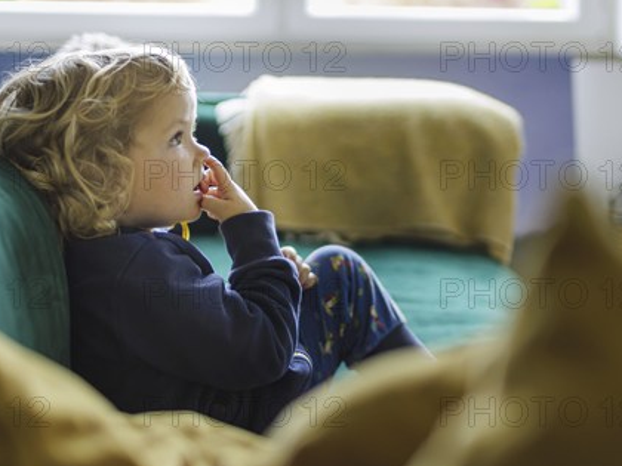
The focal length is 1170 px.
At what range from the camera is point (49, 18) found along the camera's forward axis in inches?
140

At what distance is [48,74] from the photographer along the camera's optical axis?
142 cm

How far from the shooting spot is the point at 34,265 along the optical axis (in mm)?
1258

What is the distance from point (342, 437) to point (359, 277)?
40.3 inches

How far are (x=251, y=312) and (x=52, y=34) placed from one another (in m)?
2.46

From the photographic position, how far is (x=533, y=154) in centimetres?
360

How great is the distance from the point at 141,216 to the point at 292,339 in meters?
0.25

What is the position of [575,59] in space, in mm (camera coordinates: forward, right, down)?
(3606, 814, -534)

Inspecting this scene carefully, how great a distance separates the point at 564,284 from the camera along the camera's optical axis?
0.50 m

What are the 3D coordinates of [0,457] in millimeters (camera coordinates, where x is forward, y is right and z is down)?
(716, -191, 138)

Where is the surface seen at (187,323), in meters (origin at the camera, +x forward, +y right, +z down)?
(1.25, -0.13, 0.10)

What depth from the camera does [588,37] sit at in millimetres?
3639

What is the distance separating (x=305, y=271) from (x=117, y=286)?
0.37 metres

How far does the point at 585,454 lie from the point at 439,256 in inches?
85.0

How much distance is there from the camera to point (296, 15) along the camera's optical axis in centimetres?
363

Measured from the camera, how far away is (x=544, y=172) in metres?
3.51

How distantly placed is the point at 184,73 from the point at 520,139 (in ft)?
5.13

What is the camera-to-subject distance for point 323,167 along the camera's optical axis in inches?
109

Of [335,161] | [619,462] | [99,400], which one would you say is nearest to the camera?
[619,462]

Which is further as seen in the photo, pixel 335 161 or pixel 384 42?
pixel 384 42

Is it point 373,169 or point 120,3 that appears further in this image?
point 120,3

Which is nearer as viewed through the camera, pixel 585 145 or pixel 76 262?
pixel 76 262

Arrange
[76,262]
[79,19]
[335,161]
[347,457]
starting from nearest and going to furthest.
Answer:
[347,457] → [76,262] → [335,161] → [79,19]
